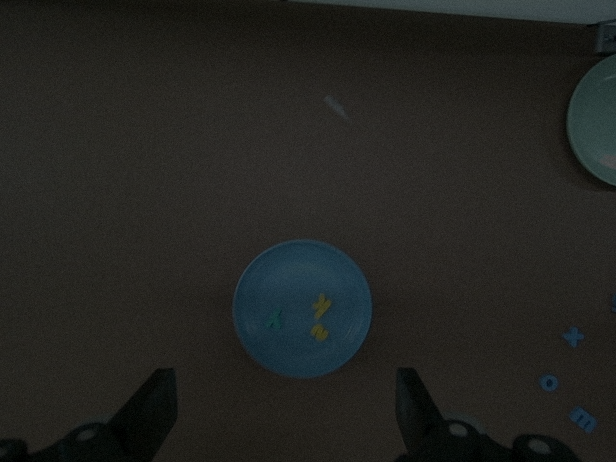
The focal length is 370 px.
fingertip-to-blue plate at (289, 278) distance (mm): 382
